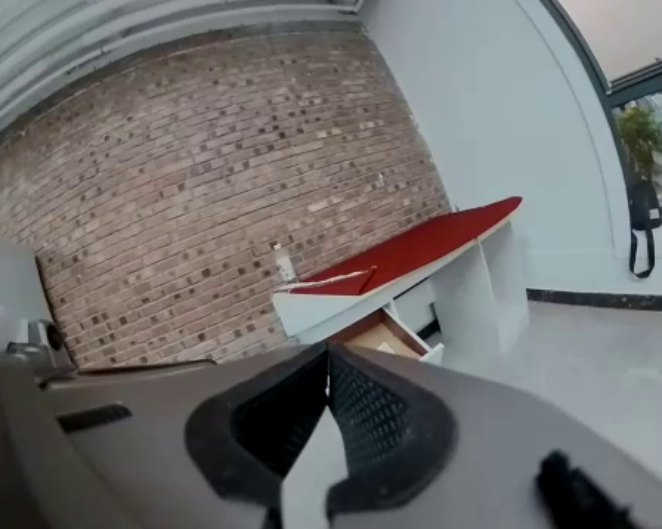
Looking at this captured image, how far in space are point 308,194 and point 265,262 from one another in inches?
17.63

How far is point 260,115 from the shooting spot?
3.598 feet

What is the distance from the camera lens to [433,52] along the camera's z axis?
99.6cm

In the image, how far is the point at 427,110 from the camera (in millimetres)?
1302

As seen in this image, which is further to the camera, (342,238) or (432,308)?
(432,308)

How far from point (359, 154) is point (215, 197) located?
0.91 metres

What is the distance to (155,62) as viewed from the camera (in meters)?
0.84

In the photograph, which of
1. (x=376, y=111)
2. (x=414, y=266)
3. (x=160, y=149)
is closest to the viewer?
(x=414, y=266)

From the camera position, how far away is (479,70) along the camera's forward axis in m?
0.85

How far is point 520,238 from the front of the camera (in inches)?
45.21

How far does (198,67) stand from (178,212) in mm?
947

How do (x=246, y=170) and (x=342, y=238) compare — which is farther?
(x=342, y=238)

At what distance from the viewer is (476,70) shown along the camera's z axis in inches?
33.84

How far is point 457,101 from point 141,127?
192.4 cm

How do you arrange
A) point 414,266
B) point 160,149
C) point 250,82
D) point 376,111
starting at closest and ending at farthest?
point 414,266, point 160,149, point 250,82, point 376,111

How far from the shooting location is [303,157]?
3.920 feet

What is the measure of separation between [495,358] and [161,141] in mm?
2145

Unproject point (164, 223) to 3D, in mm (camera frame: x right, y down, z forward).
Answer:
(-857, -188, 980)

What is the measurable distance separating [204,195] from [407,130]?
143.3cm

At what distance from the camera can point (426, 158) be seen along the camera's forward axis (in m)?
1.48

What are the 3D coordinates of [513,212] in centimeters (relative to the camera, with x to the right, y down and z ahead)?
(81.9, -21.2, 81.9)

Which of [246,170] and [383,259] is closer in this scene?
[383,259]

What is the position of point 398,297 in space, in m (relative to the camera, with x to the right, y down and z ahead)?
(0.378, 0.192, 1.241)
